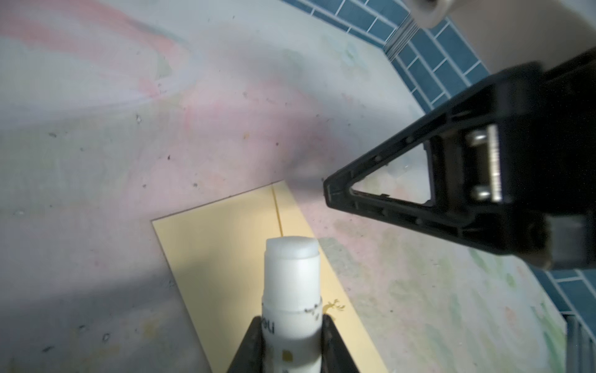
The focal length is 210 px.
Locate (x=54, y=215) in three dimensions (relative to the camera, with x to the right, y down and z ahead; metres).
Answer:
(-0.127, 0.005, 0.112)

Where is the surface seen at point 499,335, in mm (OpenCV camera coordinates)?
(274, 159, 270)

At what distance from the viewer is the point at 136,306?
0.11 metres

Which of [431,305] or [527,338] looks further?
[527,338]

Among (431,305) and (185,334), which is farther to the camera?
(431,305)

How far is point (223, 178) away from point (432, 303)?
255 mm

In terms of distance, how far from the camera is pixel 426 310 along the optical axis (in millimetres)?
222

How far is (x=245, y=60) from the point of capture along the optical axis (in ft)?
0.83

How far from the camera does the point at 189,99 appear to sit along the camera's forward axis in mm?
188

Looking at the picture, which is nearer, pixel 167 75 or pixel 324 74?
pixel 167 75

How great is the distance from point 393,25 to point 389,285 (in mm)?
650

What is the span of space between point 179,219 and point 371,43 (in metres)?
0.69

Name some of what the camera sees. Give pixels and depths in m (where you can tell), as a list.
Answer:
- glue stick (292, 283)
- envelope (225, 246): 0.147 m

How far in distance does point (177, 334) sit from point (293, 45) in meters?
0.38

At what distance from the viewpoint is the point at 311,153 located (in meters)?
0.24

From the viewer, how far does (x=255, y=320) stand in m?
0.09

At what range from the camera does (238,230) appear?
0.16m

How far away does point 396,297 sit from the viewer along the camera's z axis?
209 millimetres
